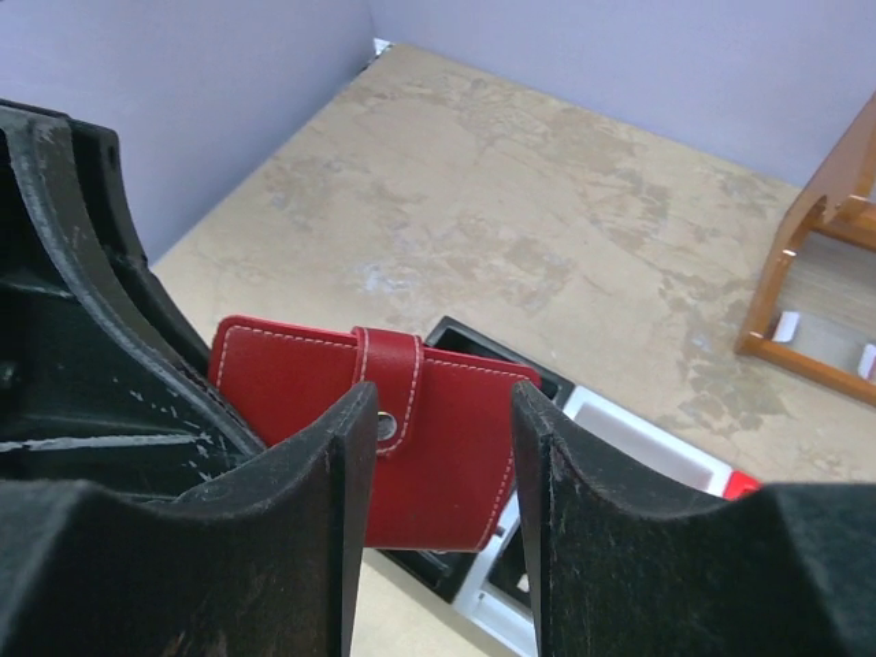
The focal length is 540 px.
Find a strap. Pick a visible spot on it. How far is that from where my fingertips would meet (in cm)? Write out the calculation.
Where the fingertips would meet: pixel (442, 392), depth ≈ 15.0 cm
Strap: pixel (388, 356), depth ≈ 16.4 cm
Forward = object depth - fingertip depth = 16.4 - 15.0 = 1.4 cm
Right of the fingertips ≈ -1.7 cm
Down from the fingertips ≈ -0.9 cm
Straight-line distance = sqrt(forward^2 + right^2 + down^2) = sqrt(1.4^2 + (-1.7)^2 + (-0.9)^2) = 2.4 cm
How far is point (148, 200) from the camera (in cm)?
58.4
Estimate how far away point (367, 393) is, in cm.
13.4
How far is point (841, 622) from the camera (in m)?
0.030
